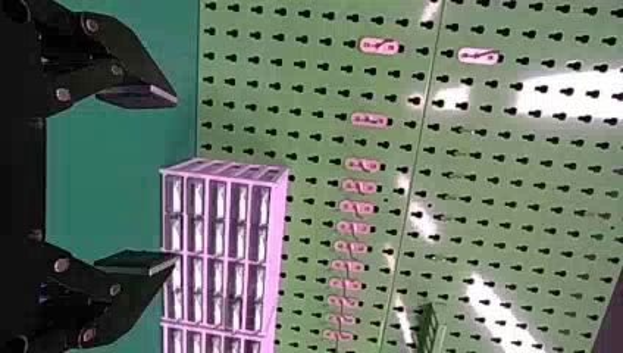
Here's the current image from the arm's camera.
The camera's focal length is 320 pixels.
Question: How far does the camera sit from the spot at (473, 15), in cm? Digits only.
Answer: 62.2

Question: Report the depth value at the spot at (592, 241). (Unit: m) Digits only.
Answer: 0.702

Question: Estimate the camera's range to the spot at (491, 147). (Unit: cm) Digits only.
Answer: 67.6

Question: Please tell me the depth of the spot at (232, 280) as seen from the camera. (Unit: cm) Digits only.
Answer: 64.1

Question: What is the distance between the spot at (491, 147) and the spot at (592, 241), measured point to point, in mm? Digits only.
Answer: 320

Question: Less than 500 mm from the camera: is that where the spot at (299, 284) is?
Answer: no

